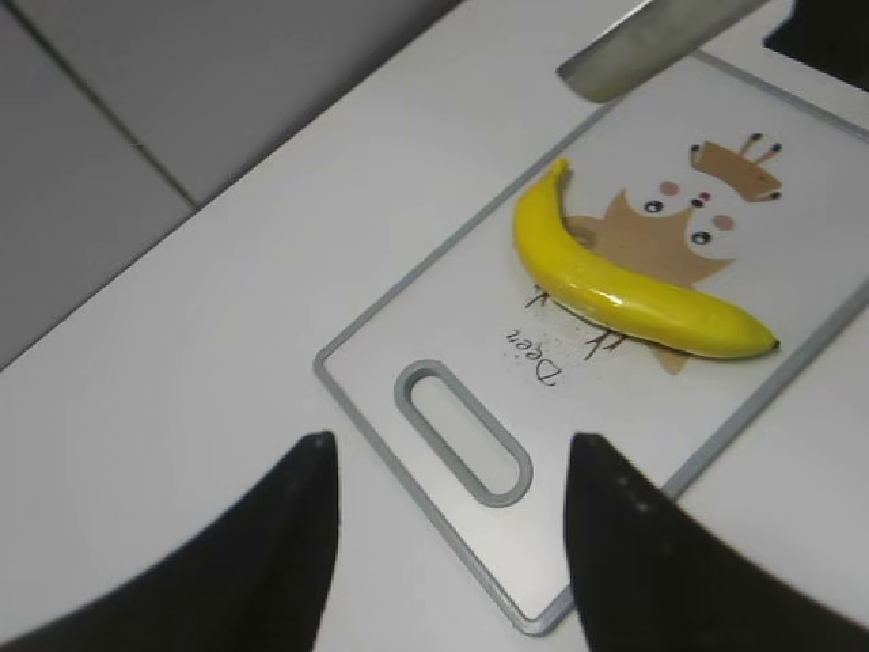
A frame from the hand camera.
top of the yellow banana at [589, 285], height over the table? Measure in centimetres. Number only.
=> 4.5
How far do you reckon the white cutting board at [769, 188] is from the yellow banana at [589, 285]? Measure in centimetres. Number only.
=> 14.8
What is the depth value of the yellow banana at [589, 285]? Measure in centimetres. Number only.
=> 39.7
